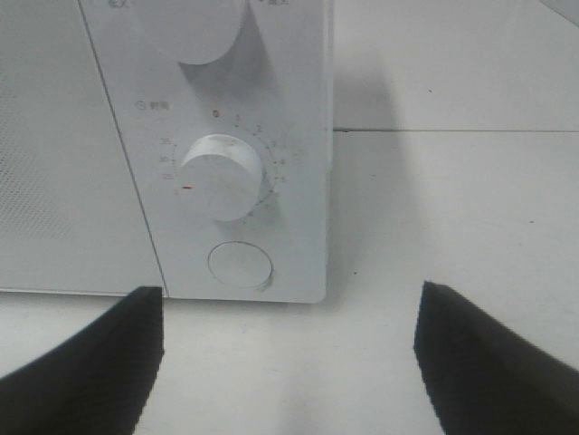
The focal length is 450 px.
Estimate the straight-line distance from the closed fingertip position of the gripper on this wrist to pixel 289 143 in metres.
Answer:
0.10

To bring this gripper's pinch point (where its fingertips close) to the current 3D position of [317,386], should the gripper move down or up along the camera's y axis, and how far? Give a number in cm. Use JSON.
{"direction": "down", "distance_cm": 6.6}

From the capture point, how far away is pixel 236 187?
197 mm

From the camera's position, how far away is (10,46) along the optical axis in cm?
18.9

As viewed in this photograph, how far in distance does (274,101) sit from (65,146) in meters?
0.10

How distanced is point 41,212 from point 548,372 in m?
0.24

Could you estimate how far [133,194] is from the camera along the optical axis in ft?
0.74

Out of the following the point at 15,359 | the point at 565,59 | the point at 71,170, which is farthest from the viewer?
the point at 565,59

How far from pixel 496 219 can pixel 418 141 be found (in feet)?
0.42

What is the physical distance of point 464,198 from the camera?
0.37 meters

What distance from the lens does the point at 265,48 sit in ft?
0.58

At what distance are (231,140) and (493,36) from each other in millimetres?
663

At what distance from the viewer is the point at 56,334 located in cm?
27.0

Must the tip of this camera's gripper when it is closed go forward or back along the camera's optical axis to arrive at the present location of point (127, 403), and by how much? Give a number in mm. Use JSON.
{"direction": "back", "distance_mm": 24}

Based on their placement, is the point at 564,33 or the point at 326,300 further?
the point at 564,33

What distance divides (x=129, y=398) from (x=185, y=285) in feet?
0.54

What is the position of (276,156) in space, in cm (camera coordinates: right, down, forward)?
(-0.6, -2.0, 20.5)

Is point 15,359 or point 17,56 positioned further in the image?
point 15,359

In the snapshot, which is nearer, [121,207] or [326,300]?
[121,207]

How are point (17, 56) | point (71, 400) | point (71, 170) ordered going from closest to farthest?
point (71, 400)
point (17, 56)
point (71, 170)

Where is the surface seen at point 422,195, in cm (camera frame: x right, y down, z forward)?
(11.0, -0.4, 37.6)

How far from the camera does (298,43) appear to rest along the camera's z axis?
0.17 m

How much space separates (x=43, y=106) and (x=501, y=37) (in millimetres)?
704

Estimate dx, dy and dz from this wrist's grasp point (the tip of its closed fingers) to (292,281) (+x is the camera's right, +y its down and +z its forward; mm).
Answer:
(2, 14, 132)

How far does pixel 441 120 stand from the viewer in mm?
485

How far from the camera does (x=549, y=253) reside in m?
0.32

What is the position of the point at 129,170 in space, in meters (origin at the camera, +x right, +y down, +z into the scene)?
(-0.077, -0.014, 0.218)
